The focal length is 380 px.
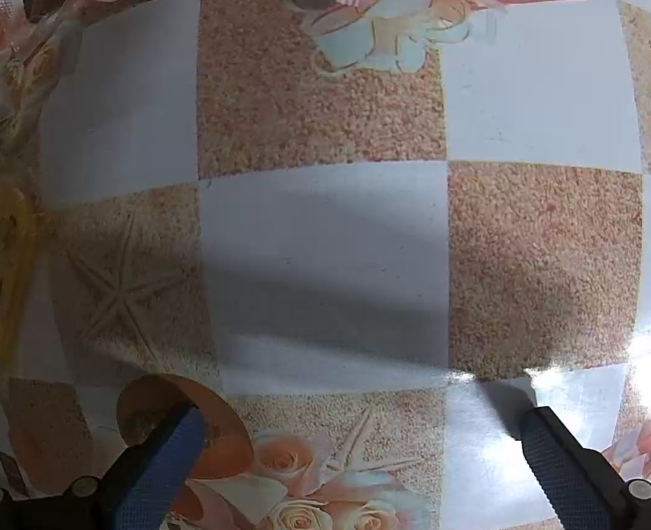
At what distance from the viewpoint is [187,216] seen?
0.123m

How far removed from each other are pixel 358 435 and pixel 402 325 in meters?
0.047

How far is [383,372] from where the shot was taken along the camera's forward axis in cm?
12.6

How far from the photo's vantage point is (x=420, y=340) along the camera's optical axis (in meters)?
0.123

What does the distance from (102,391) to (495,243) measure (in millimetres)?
168

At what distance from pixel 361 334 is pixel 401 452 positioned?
5.2 centimetres

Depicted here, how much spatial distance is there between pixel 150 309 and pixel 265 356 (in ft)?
0.154

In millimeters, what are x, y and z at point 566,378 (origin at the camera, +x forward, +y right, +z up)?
(120, 92, -42)

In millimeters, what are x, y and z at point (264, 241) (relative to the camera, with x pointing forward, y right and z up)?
(122, -20, 8)

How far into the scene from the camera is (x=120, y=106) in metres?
0.117

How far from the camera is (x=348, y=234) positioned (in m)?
0.119

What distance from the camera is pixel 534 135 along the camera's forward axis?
10.6 cm

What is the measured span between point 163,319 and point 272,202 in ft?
0.196

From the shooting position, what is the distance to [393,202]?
0.116 m

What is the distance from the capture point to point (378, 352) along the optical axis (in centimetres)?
12.5

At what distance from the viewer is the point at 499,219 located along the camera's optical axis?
113 mm

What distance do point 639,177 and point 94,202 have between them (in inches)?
8.08

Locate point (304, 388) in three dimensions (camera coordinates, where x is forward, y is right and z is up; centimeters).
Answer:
(13.0, -0.8, -4.4)
